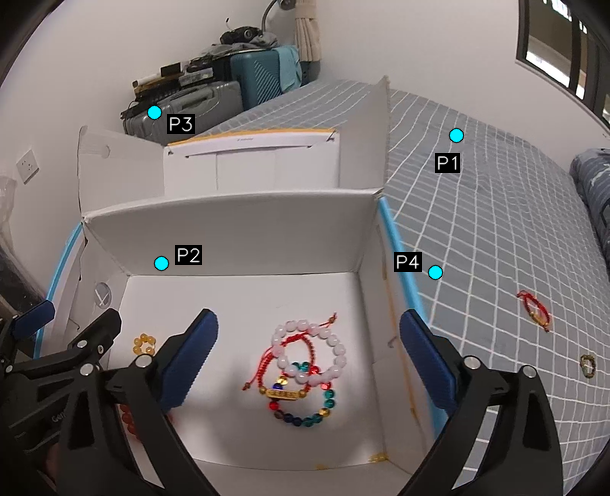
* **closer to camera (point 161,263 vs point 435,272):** point 161,263
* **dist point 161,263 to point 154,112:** 601 mm
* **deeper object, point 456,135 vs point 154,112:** point 456,135
